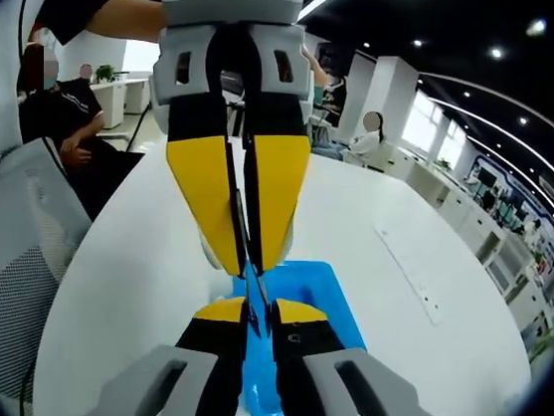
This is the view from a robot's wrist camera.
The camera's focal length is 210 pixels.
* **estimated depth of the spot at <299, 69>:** 3.3 in
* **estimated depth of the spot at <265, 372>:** 6.5 in
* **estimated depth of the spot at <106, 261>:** 7.9 in
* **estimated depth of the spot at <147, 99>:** 120.1 in
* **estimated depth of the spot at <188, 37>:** 2.9 in
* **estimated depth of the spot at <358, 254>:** 14.9 in
